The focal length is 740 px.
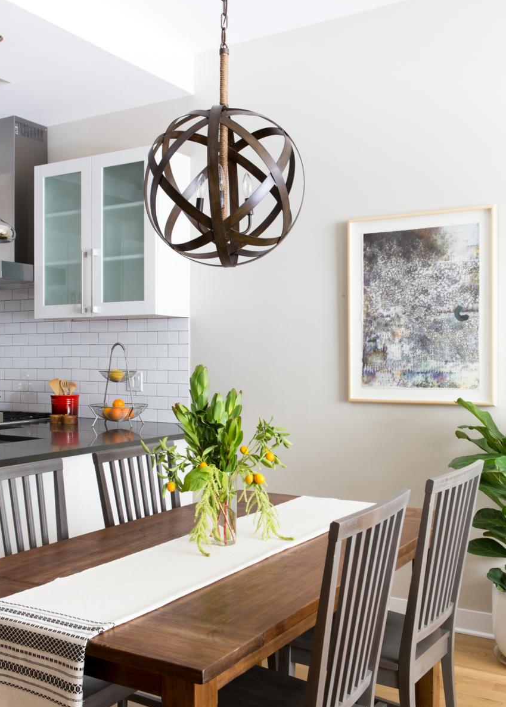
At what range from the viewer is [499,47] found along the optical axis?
10.6 feet

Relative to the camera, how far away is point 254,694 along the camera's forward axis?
1801mm

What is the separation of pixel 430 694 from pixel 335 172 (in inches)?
91.8

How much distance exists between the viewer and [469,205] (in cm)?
330

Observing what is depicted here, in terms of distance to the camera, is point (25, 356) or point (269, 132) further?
point (25, 356)

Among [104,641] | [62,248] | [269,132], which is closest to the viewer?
[104,641]

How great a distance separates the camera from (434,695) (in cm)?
252

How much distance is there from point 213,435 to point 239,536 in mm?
371

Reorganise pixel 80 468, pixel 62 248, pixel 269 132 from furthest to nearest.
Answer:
pixel 62 248, pixel 80 468, pixel 269 132

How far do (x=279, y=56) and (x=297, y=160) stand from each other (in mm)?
527

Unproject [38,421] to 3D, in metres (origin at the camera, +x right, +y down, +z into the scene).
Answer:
(-1.23, 0.39, 4.22)

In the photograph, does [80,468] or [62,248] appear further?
[62,248]

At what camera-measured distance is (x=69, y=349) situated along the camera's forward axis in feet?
14.7

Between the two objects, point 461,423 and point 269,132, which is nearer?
point 269,132

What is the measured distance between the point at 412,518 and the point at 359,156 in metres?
1.82

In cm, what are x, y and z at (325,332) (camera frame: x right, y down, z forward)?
(36, -10, 363)

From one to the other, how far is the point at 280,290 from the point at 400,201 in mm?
739

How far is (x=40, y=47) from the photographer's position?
3.37 meters

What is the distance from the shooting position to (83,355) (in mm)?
4429

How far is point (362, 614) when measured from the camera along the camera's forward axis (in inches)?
64.5

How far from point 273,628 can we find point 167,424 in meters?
2.61

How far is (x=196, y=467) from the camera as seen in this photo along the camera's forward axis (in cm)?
197

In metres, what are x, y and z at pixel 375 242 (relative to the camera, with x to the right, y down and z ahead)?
(0.57, -0.52, 3.48)
